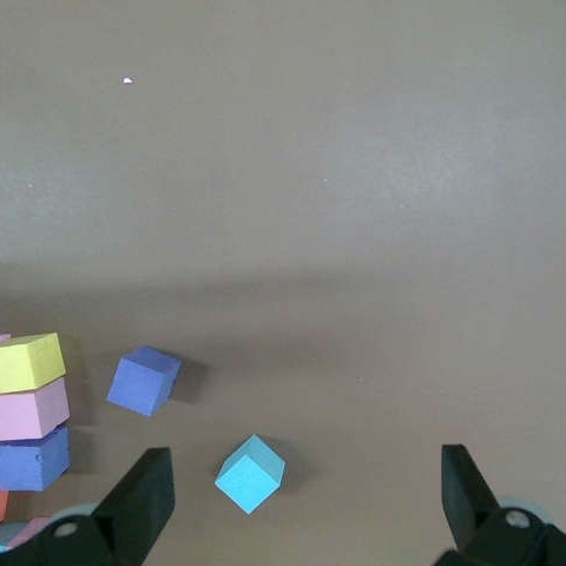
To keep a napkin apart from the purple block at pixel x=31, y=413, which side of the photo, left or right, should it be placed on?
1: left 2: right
2

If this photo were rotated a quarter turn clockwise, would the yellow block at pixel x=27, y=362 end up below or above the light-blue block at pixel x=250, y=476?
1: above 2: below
1

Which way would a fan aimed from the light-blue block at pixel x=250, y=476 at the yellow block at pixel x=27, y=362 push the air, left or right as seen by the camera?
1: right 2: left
2

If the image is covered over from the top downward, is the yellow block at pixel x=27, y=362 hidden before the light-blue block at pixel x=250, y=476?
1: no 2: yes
2

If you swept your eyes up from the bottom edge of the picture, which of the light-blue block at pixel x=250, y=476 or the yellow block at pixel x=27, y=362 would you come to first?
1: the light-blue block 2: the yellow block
1

